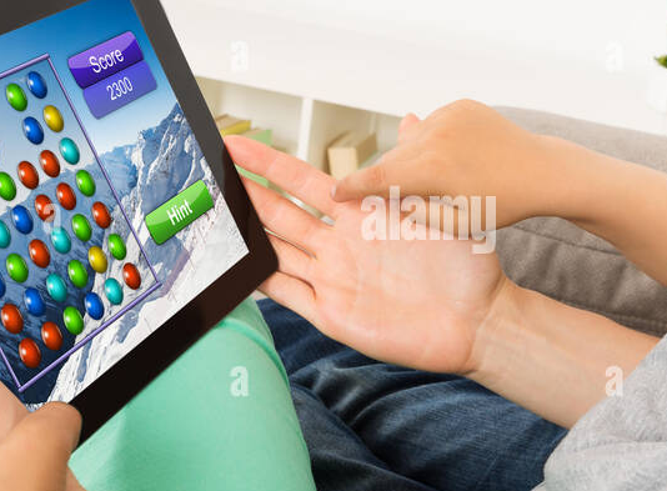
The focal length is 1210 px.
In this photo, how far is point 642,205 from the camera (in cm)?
103

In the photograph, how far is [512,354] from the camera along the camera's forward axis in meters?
0.98

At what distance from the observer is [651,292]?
45.9 inches

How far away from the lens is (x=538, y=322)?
99 cm

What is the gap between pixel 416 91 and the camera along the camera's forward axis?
2.09m

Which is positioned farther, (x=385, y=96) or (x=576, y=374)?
(x=385, y=96)

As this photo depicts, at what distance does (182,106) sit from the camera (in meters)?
0.88

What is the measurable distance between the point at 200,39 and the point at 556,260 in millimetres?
1214

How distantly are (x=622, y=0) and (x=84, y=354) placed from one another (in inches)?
69.1

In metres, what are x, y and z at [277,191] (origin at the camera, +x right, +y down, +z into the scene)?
(-0.04, -0.04, 1.00)

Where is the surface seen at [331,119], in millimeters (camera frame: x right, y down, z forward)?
(-2, -233, 2268)

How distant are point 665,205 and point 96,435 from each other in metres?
0.53

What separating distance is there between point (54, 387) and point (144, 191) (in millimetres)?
165

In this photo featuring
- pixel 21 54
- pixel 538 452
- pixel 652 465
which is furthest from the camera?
pixel 538 452

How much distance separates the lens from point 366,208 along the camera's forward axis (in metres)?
0.98

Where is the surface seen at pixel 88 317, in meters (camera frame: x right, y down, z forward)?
(-0.15, 0.04, 0.76)

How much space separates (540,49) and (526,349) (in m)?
1.49

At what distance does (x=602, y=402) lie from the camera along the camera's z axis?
82 centimetres

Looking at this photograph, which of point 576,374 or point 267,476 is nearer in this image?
point 267,476

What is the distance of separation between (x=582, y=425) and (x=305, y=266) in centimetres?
29

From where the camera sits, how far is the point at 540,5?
2.34 m

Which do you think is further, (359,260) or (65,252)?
(359,260)

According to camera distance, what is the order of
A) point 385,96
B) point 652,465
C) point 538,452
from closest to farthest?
point 652,465 → point 538,452 → point 385,96
